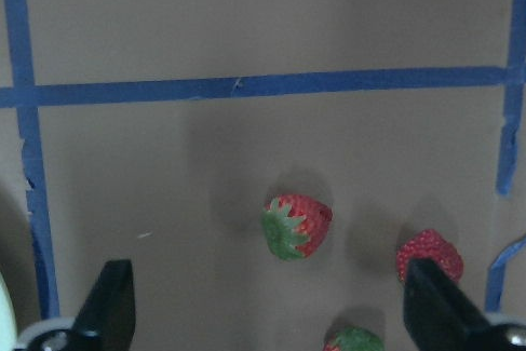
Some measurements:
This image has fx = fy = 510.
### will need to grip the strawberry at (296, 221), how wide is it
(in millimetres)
30 mm

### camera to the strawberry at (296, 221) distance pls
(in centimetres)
23.1 cm

